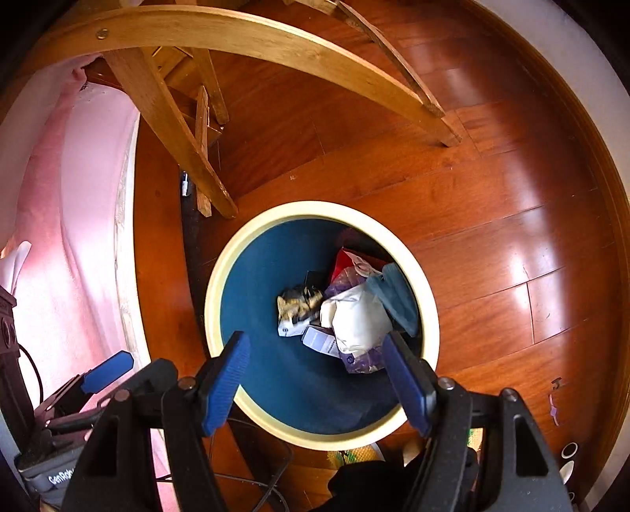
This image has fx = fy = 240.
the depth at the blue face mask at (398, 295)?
268 millimetres
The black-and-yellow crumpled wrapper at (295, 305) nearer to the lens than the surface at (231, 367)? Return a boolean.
False
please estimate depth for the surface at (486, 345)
333 millimetres
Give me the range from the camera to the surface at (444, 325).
365 millimetres
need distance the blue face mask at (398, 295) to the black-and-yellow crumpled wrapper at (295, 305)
148 millimetres
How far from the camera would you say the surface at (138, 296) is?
299 millimetres
